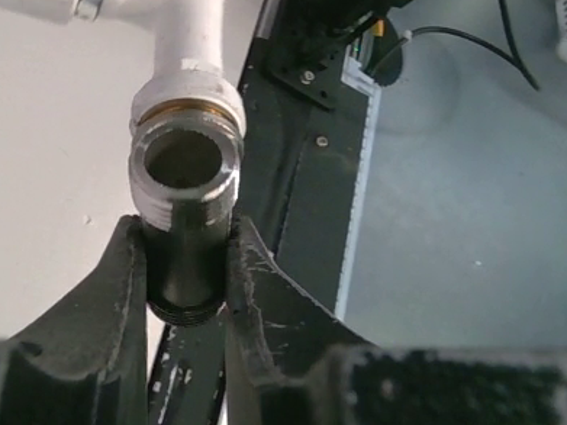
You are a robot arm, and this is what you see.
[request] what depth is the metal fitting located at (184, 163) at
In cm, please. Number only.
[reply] 13.0
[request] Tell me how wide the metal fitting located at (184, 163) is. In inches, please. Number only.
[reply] 0.7
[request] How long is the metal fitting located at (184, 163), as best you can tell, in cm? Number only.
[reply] 4.7
